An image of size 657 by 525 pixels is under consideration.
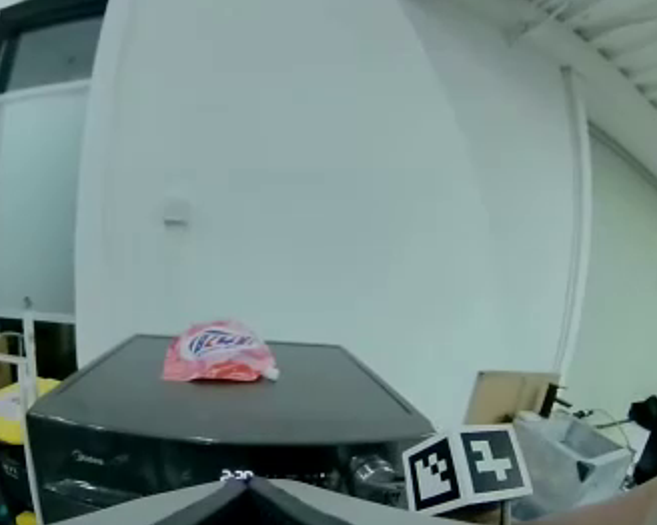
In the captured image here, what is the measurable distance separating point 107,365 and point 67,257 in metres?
1.050

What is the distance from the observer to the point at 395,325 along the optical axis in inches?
47.02

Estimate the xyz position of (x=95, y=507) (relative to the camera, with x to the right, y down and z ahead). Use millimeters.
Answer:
(-292, 321, 233)

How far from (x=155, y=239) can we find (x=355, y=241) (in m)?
0.711

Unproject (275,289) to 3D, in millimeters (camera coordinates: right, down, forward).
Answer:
(-183, 93, 1057)

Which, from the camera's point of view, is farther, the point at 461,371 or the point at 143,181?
the point at 461,371

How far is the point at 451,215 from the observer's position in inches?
49.80

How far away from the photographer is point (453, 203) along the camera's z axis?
1269 millimetres

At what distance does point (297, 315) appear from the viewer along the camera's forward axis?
108.0cm

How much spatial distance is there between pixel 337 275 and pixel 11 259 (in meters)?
1.585

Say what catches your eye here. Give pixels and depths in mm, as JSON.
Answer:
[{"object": "washing machine", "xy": [189, 417], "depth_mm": 322}]

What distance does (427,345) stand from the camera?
4.070 ft

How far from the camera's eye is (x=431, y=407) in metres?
1.261

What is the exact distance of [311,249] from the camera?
1.095 meters

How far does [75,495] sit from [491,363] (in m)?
1.577

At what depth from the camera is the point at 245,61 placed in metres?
1.031
